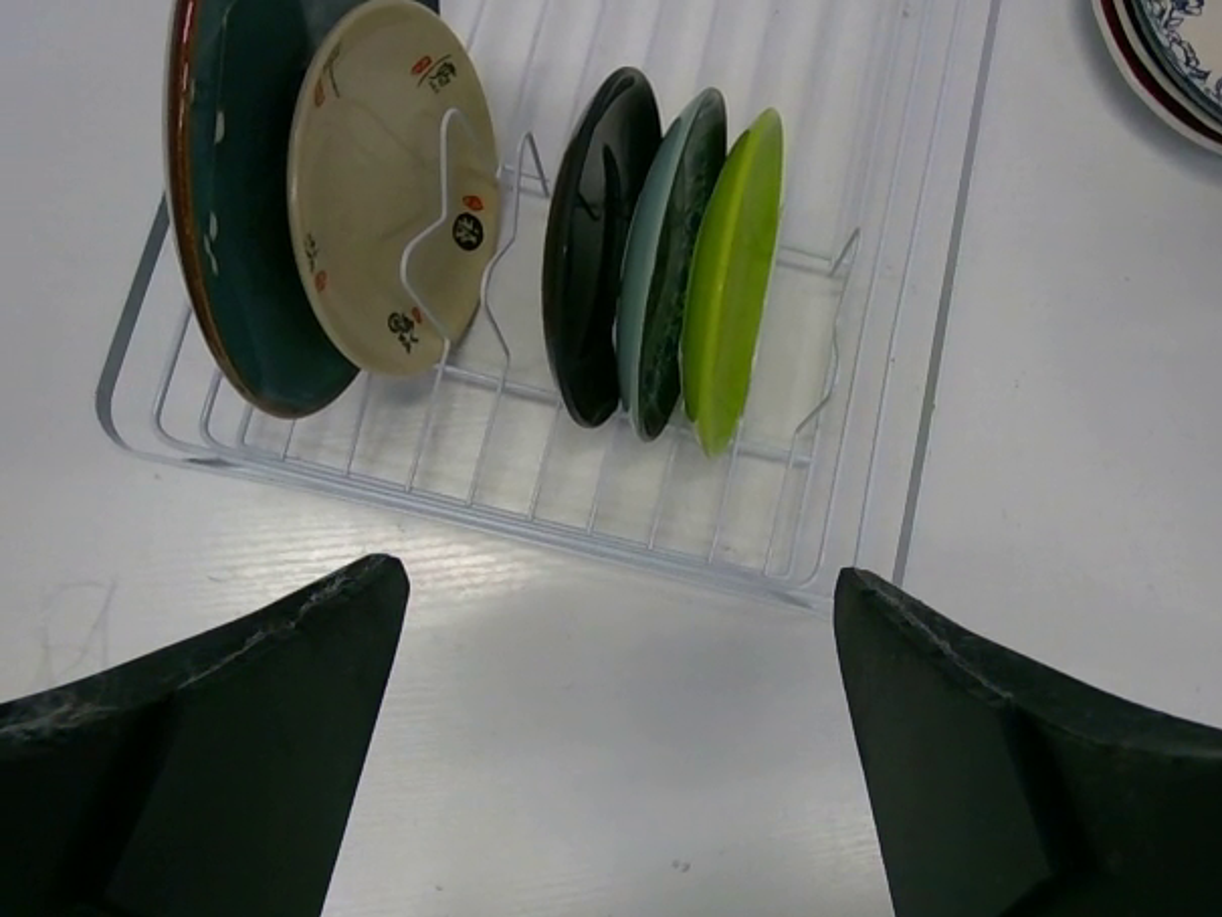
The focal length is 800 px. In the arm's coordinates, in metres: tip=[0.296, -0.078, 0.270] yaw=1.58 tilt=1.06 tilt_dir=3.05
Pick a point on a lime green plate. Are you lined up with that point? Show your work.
Lime green plate: pixel (742, 217)
Going straight down, the gripper lands at: (553, 609)
Error right in the picture ≈ 0.059 m
Error up in the picture ≈ 0.139 m
Picture right, in the arm's axes = (cos(yaw), sin(yaw)) = (cos(1.58), sin(1.58)) = (-0.009, 1.000)
Picture up, in the arm's axes = (-sin(yaw), cos(yaw)) = (-1.000, -0.009)
Move = error right · picture right + error up · picture up = 0.059 · (-0.009, 1.000) + 0.139 · (-1.000, -0.009) = (-0.140, 0.058) m
Goal = tip + move = (0.296, -0.078) + (-0.140, 0.058) = (0.156, -0.020) m
Length of the move = √((-0.140)² + 0.058²) = 0.152 m
Lined up (within 0.02 m)? 0.152 ≥ 0.02, so no
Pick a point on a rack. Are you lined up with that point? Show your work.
Rack: pixel (873, 81)
Going straight down, the gripper lands at: (553, 609)
Error right in the picture ≈ 0.179 m
Error up in the picture ≈ 0.307 m
Picture right, in the arm's axes = (cos(yaw), sin(yaw)) = (cos(1.58), sin(1.58)) = (-0.009, 1.000)
Picture up, in the arm's axes = (-sin(yaw), cos(yaw)) = (-1.000, -0.009)
Move = error right · picture right + error up · picture up = 0.179 · (-0.009, 1.000) + 0.307 · (-1.000, -0.009) = (-0.309, 0.176) m
Goal = tip + move = (0.296, -0.078) + (-0.309, 0.176) = (-0.013, 0.098) m
Length of the move = √((-0.309)² + 0.176²) = 0.356 m
Lined up (within 0.02 m)? 0.356 ≥ 0.02, so no
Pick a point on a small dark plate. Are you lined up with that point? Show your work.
Small dark plate: pixel (608, 160)
Going straight down, the gripper lands at: (553, 609)
Error right in the picture ≈ 0.010 m
Error up in the picture ≈ 0.162 m
Picture right, in the arm's axes = (cos(yaw), sin(yaw)) = (cos(1.58), sin(1.58)) = (-0.009, 1.000)
Picture up, in the arm's axes = (-sin(yaw), cos(yaw)) = (-1.000, -0.009)
Move = error right · picture right + error up · picture up = 0.010 · (-0.009, 1.000) + 0.162 · (-1.000, -0.009) = (-0.162, 0.009) m
Goal = tip + move = (0.296, -0.078) + (-0.162, 0.009) = (0.134, -0.069) m
Length of the move = √((-0.162)² + 0.009²) = 0.162 m
Lined up (within 0.02 m)? 0.162 ≥ 0.02, so no
